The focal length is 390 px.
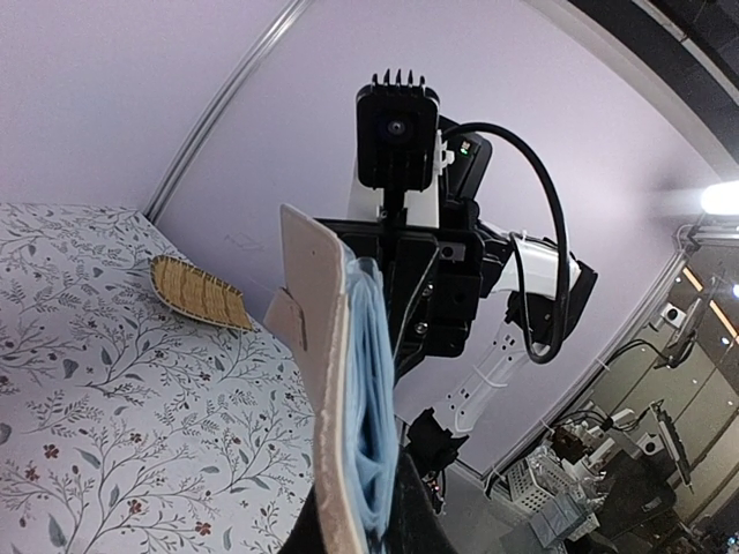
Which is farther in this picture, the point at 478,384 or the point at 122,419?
the point at 478,384

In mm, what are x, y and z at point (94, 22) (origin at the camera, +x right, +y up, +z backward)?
(-410, 376, -412)

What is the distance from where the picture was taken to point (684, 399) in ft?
9.89

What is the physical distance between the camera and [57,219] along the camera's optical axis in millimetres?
547

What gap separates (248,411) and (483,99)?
72.9 cm

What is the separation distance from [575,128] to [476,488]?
2.646 feet

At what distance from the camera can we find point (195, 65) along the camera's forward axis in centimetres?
68.2

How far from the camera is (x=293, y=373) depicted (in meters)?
0.72

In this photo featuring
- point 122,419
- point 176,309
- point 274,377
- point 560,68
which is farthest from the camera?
point 560,68

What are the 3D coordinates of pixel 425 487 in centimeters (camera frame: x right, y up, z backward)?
(10.8, -39.1, -63.3)

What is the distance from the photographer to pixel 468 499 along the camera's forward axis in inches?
27.33

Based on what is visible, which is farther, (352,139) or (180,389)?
(352,139)

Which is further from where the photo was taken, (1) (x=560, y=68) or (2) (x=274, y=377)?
(1) (x=560, y=68)

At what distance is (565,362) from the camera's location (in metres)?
0.76

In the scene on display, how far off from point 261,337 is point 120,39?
610 mm

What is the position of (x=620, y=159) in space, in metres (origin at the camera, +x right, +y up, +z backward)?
(0.550, 0.240, -0.704)

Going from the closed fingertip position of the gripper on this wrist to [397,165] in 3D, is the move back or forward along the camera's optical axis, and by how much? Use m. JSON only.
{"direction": "forward", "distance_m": 0.082}

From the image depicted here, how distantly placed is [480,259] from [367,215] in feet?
0.22

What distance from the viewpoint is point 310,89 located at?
0.79 metres

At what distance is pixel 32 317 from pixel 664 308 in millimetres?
1112

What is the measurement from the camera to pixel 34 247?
0.45 meters

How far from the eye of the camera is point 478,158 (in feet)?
0.91

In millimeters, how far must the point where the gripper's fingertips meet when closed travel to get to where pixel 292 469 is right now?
464

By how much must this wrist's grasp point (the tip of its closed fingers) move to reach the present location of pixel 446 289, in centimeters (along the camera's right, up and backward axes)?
(4.4, 4.2, -12.1)

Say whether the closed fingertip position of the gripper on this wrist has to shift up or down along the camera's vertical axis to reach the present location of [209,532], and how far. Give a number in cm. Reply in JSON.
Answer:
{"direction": "down", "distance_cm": 21.4}

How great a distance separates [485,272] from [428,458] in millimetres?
387

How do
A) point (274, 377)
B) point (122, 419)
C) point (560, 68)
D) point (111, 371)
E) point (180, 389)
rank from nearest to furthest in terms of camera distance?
point (122, 419) < point (111, 371) < point (180, 389) < point (274, 377) < point (560, 68)
